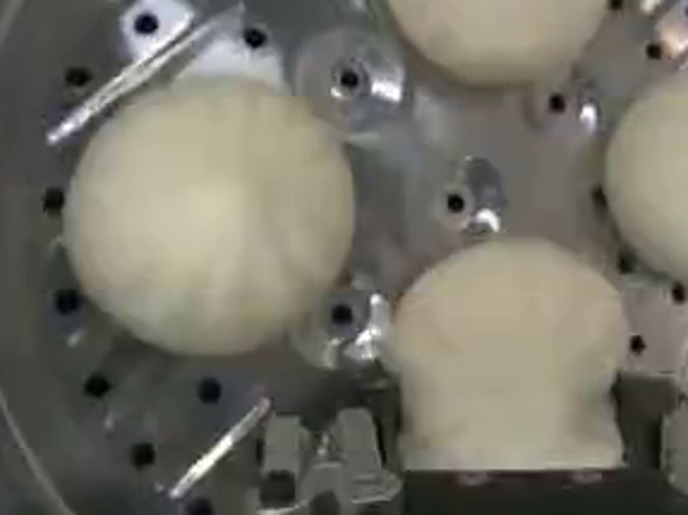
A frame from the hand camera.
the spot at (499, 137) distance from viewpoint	255 millimetres
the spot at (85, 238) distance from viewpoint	201 millimetres
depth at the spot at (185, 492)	232 millimetres
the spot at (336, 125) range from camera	247 millimetres
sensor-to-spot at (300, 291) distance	204 millimetres
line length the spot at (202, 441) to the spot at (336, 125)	101 millimetres
